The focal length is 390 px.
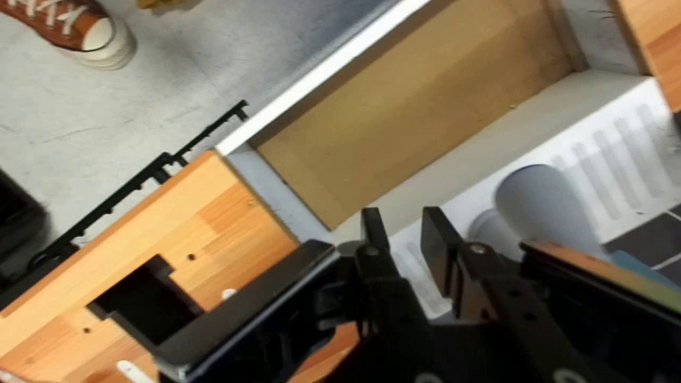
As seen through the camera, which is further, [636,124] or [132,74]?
[132,74]

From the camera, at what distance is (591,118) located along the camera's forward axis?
1.039 feet

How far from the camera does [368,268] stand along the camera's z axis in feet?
0.38

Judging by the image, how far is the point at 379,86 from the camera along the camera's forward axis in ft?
1.30

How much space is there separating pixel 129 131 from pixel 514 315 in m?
1.02

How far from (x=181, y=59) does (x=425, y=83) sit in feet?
2.19

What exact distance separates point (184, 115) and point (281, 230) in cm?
66.2

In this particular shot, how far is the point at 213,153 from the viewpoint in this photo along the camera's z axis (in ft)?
1.11

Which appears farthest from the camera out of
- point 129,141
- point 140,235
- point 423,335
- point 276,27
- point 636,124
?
point 129,141

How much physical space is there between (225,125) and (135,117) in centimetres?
28.8

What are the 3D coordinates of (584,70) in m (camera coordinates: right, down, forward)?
(0.242, -0.120, 0.385)

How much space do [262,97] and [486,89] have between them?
0.59 metres

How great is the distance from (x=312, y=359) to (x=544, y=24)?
0.41 meters

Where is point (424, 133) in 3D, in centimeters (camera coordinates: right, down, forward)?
(9.1, -6.2, 41.6)

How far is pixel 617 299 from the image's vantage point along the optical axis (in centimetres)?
10.1

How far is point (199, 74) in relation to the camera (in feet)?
2.87

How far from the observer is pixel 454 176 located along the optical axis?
378mm

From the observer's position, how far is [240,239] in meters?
0.37

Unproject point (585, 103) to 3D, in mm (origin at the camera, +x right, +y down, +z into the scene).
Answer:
(211, -76, 336)

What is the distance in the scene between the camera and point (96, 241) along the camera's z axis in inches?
14.83

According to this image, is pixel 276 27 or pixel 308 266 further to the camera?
pixel 276 27

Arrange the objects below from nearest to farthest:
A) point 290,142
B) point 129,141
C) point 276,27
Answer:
point 290,142 → point 276,27 → point 129,141
